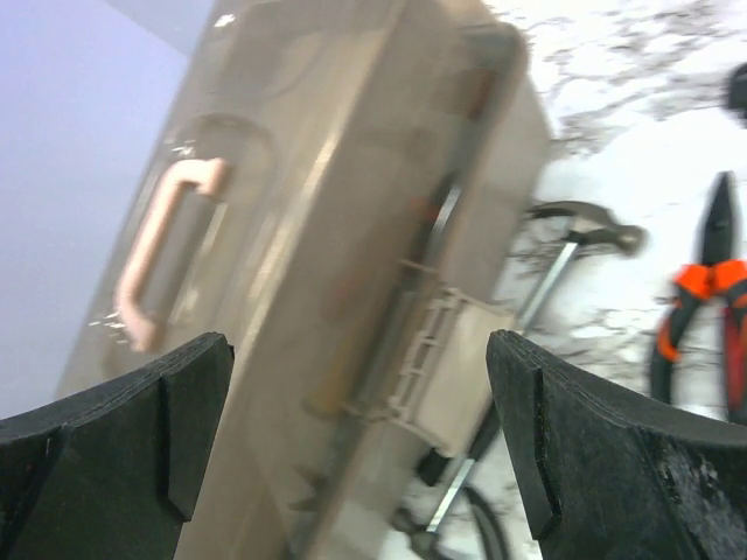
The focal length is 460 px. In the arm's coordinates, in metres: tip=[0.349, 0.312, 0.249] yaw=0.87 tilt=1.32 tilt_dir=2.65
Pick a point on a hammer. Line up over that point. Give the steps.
Hammer: pixel (592, 226)
Going straight down, the gripper lands at: (568, 404)
Offset right in the picture ~ 0.040 m
Offset up in the picture ~ 0.117 m
Picture right, in the arm's axes = (cos(yaw), sin(yaw)) = (cos(0.87), sin(0.87)) = (0.645, 0.764)
Picture up, in the arm's axes = (-sin(yaw), cos(yaw)) = (-0.764, 0.645)
Move = offset right * picture right + offset up * picture up = 0.040 * (0.645, 0.764) + 0.117 * (-0.764, 0.645) = (-0.064, 0.106) m
Goal = tip + move = (0.349, 0.312) + (-0.064, 0.106) = (0.285, 0.418) m
Distance to move = sqrt((-0.064)**2 + 0.106**2) = 0.124 m
Lined up already (within 0.02 m)? 0.124 >= 0.02, so no
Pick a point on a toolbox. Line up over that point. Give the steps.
Toolbox: pixel (328, 121)
Going straight down, the gripper lands at: (568, 404)
Offset right in the picture ~ -0.037 m
Offset up in the picture ~ 0.123 m
Picture right, in the arm's axes = (cos(yaw), sin(yaw)) = (cos(0.87), sin(0.87)) = (0.645, 0.764)
Picture up, in the arm's axes = (-sin(yaw), cos(yaw)) = (-0.764, 0.645)
Move = offset right * picture right + offset up * picture up = -0.037 * (0.645, 0.764) + 0.123 * (-0.764, 0.645) = (-0.118, 0.051) m
Goal = tip + move = (0.349, 0.312) + (-0.118, 0.051) = (0.231, 0.363) m
Distance to move = sqrt((-0.118)**2 + 0.051**2) = 0.129 m
Lined up already (within 0.02 m)? 0.129 >= 0.02, so no
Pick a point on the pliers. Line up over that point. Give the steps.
Pliers: pixel (719, 274)
Going straight down, the gripper lands at: (568, 404)
Offset right in the picture ~ 0.103 m
Offset up in the picture ~ 0.063 m
Picture right, in the arm's axes = (cos(yaw), sin(yaw)) = (cos(0.87), sin(0.87)) = (0.645, 0.764)
Picture up, in the arm's axes = (-sin(yaw), cos(yaw)) = (-0.764, 0.645)
Move = offset right * picture right + offset up * picture up = 0.103 * (0.645, 0.764) + 0.063 * (-0.764, 0.645) = (0.018, 0.119) m
Goal = tip + move = (0.349, 0.312) + (0.018, 0.119) = (0.367, 0.431) m
Distance to move = sqrt(0.018**2 + 0.119**2) = 0.120 m
Lined up already (within 0.02 m)? 0.120 >= 0.02, so no
